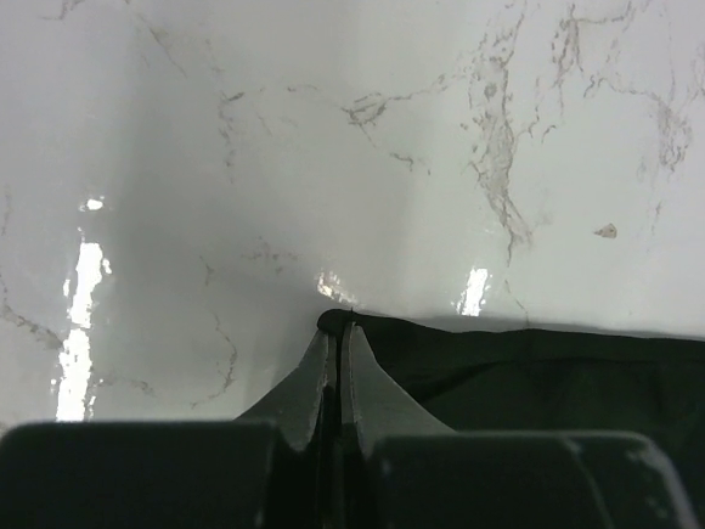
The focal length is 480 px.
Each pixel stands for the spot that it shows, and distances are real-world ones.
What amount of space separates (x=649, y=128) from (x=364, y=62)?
0.117 metres

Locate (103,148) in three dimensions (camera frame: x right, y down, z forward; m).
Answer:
(-0.061, -0.028, 0.116)

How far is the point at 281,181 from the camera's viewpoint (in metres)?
0.134

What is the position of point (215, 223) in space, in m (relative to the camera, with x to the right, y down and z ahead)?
(-0.038, -0.011, 0.130)

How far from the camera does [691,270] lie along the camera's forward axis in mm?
210

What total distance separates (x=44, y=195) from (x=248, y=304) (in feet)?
0.193

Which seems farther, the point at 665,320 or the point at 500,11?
the point at 665,320

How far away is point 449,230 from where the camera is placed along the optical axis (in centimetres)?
15.8

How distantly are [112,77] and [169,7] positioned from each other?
21 mm

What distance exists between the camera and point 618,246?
0.189 metres

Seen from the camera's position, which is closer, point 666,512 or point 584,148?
point 666,512

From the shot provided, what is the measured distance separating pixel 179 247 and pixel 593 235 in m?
0.150

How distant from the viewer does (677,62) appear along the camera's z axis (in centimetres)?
17.5

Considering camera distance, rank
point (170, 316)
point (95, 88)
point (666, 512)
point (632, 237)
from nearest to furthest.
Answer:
point (666, 512) < point (95, 88) < point (170, 316) < point (632, 237)

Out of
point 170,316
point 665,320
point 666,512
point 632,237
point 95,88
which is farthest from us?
point 665,320

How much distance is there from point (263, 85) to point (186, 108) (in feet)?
0.068

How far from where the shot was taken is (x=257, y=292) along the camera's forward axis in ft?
0.458

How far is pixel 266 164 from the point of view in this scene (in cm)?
13.1

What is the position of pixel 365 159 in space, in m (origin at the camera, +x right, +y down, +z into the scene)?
(0.004, -0.031, 0.141)

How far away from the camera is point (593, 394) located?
19.9 cm

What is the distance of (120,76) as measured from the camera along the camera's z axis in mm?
113

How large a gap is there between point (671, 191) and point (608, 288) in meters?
0.046

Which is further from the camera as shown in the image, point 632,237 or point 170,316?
point 632,237
